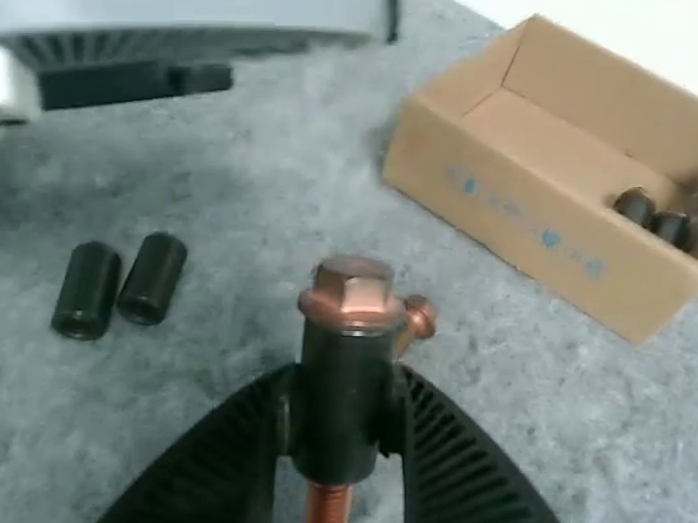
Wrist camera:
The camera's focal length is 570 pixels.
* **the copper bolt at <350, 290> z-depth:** 10.6 cm
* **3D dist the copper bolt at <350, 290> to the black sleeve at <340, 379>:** 1.8 cm
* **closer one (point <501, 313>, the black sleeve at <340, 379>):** the black sleeve at <340, 379>
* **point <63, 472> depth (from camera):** 17.8 cm
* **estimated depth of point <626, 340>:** 25.7 cm
